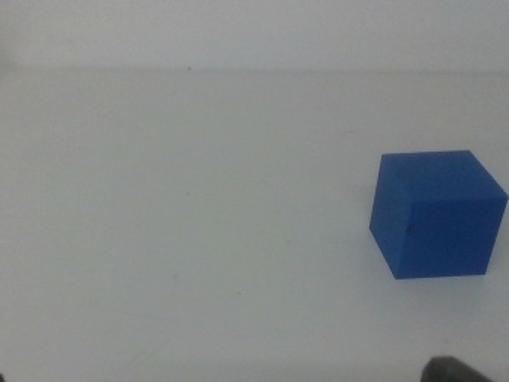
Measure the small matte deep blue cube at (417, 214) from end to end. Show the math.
Actual size ≈ 7.4 cm
Endpoints: (371, 217), (503, 211)
Apparent size = √((503 - 371)² + (217 - 211)²) = 132 px
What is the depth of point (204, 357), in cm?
32.0
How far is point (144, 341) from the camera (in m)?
0.33
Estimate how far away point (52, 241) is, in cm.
40.1
